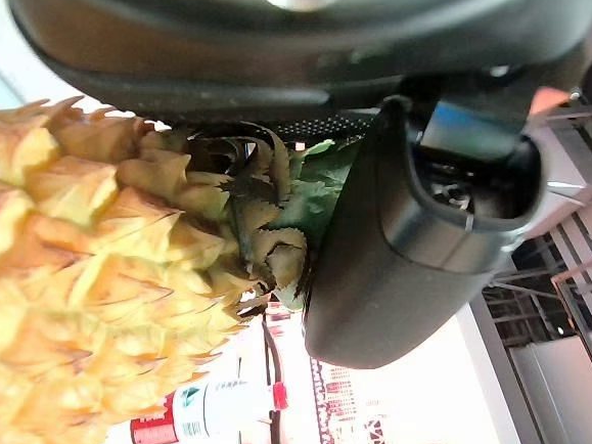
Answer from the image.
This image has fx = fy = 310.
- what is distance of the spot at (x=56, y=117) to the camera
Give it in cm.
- 8.1 cm
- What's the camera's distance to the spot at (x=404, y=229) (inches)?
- 2.0 in
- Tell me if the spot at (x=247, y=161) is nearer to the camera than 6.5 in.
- yes
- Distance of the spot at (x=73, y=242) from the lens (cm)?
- 6.8 cm
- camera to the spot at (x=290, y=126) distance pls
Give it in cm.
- 7.5 cm
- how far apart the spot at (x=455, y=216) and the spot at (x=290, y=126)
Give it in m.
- 0.044 m
